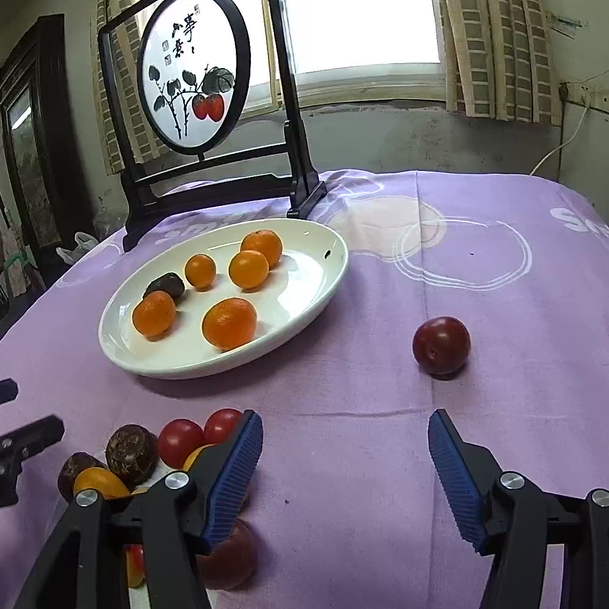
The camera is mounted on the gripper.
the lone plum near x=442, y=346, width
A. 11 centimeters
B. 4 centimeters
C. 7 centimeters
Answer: B. 4 centimeters
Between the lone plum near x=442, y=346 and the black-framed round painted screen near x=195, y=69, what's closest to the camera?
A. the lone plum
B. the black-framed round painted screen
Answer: A. the lone plum
